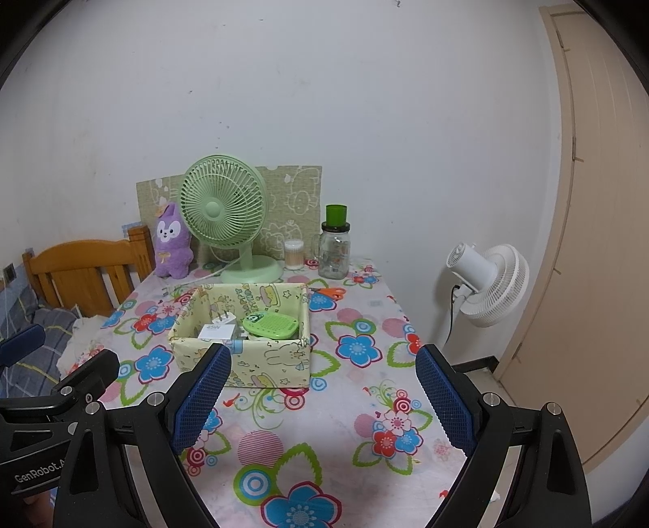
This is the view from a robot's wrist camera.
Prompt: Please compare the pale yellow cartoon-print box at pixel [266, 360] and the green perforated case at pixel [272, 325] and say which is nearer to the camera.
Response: the pale yellow cartoon-print box

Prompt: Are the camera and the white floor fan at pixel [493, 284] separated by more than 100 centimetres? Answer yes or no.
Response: no

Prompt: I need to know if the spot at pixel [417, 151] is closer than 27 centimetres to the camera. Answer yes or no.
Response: no

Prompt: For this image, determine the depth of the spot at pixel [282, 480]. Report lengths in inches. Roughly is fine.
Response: 8 inches

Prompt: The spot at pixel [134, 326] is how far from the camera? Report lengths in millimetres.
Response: 435 millimetres

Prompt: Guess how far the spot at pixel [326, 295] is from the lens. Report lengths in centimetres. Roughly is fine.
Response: 58 centimetres

